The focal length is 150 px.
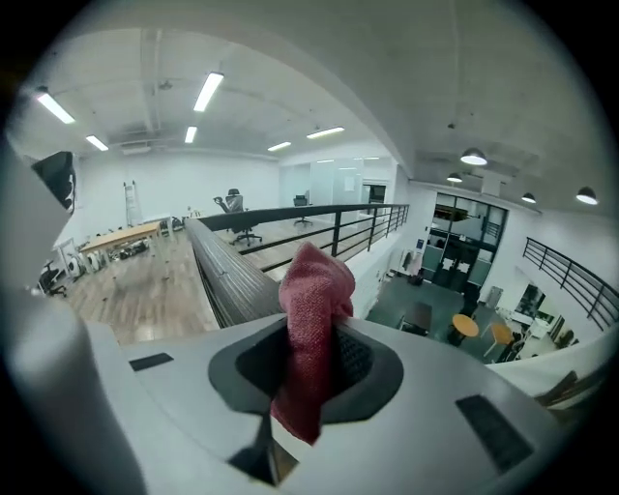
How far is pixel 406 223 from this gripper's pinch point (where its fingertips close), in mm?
8273

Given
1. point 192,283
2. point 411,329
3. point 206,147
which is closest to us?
point 192,283

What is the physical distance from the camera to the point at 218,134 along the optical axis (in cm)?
437.4

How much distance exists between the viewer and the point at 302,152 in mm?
6026

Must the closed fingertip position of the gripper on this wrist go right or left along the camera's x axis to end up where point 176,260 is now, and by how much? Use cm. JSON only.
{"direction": "left", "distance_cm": 260.4}

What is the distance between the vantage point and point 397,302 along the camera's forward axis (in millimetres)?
5396

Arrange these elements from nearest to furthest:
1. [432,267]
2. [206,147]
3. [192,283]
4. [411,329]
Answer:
[192,283] < [411,329] < [206,147] < [432,267]

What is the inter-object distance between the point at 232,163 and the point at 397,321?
9273mm

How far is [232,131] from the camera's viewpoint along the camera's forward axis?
15.134 ft

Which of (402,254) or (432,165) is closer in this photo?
(432,165)

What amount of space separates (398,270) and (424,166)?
17.902 ft

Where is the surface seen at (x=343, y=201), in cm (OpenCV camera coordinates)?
(122.7, -156.8, 515.1)

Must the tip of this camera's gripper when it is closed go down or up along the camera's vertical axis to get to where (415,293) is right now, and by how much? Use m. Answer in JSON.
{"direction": "down", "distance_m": 2.258}

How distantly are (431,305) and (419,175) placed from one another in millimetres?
5969

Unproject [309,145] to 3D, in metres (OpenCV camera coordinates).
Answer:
(-0.053, -4.317, 5.663)

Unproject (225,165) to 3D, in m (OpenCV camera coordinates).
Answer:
(-3.696, -3.451, 5.437)

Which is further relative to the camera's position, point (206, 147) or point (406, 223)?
point (406, 223)

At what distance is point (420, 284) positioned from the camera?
253.59 inches

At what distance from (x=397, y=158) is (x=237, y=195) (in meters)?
4.645

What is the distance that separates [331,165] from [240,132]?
402.6cm

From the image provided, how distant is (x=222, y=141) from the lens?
184.72 inches

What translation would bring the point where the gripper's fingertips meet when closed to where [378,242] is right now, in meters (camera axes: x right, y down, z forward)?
(1.651, -0.107, 3.218)

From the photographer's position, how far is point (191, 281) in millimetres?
1758

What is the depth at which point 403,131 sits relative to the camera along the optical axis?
2.710 meters

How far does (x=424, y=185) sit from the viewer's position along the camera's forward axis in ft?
17.986

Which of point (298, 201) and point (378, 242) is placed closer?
point (378, 242)

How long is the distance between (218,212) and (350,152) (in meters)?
5.983
